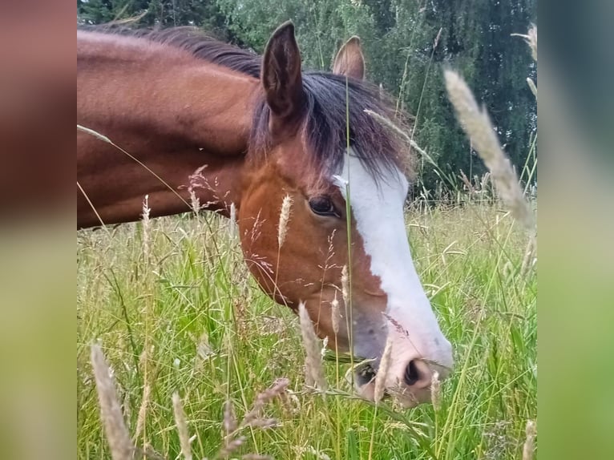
please estimate depth for the bay horse at (263,169)
(in m)
Answer: Around 1.45 metres.
